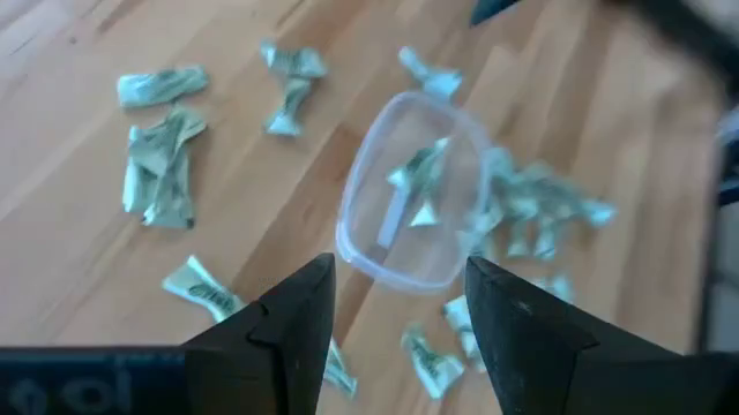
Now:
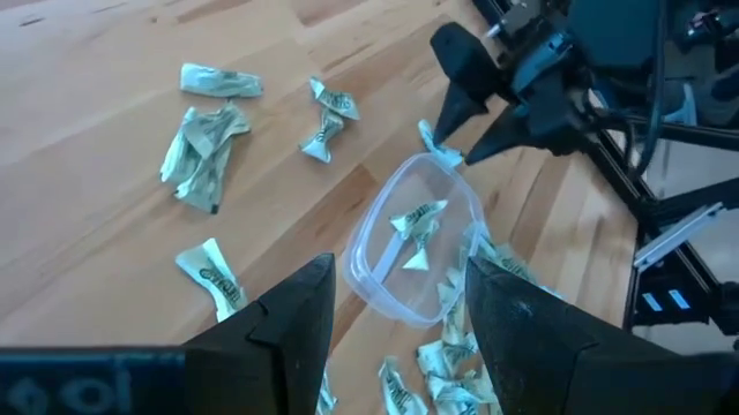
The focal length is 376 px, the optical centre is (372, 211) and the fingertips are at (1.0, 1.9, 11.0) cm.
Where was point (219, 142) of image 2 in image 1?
[174, 153]
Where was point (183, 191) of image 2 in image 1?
[149, 217]
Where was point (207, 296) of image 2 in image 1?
[204, 312]
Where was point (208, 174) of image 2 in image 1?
[172, 191]
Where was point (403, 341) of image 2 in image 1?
[424, 304]
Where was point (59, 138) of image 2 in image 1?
[17, 199]
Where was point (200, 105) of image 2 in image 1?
[144, 119]
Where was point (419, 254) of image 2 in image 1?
[425, 207]
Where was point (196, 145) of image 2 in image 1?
[149, 165]
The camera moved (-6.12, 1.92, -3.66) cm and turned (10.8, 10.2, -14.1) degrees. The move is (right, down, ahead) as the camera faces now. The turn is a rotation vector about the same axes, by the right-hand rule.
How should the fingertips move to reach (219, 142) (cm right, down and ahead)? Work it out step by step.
In image 1: (174, 153)
Lens distortion: small
With the camera's turn undone = (174, 153) rotated by (-10.8, -10.2, 14.1) degrees = (100, 162)
Shift in x = 100 - 219 = -119 px
Pixels from centre = 100 - 372 = -272 px
Depth = (focal length · move right - pixels from centre · move ahead) / shift = (376 · (-6.12) - (-272) · (-3.66)) / (-119) = (-2301.12 - 995.52) / (-119) = -3296.64 / (-119) = 27.7 cm
Right of the camera = (x - centre x) · depth / focal length = (219 - 372) · 27.7 / 376 = -11.3 cm
Down from the camera = (y - centre y) · depth / focal length = (142 - 211) · 27.7 / 376 = -5.1 cm
Offset = (right, down, depth) - fingertips = (-11.3, -5.1, 27.7) - (1.0, 1.9, 11.0) = (-12.3, -7.0, 16.7) cm
Between the fingers? no
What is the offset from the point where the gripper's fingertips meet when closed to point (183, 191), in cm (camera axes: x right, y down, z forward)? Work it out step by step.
In image 1: (149, 217)
Lens distortion: small
With the camera's turn undone = (149, 217) rotated by (-10.8, -10.2, 14.1) degrees = (42, 222)
Shift in x = 42 - 183 = -141 px
Pixels from centre = 42 - 372 = -330 px
Depth = (focal length · move right - pixels from centre · move ahead) / shift = (376 · (-6.12) - (-330) · (-3.66)) / (-141) = (-2301.12 - 1207.8) / (-141) = -3508.92 / (-141) = 24.9 cm
Right of the camera = (x - centre x) · depth / focal length = (183 - 372) · 24.9 / 376 = -12.5 cm
Down from the camera = (y - centre y) · depth / focal length = (191 - 211) · 24.9 / 376 = -1.3 cm
Offset = (right, down, depth) - fingertips = (-12.5, -1.3, 24.9) - (1.0, 1.9, 11.0) = (-13.5, -3.2, 13.9) cm
Between the fingers? no
